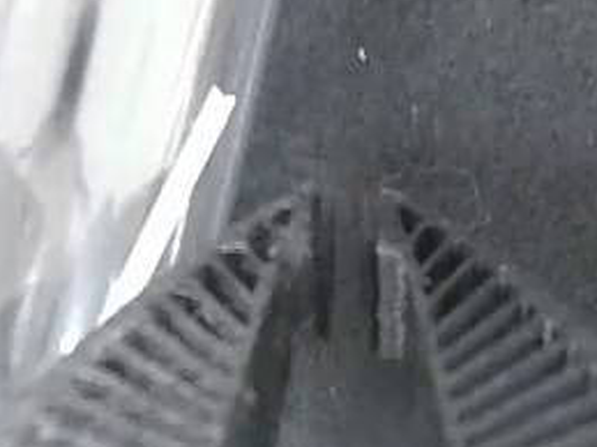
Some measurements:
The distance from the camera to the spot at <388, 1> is 0.15 m.
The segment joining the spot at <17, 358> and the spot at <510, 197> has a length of 0.07 m.
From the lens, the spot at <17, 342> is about 0.15 m away.
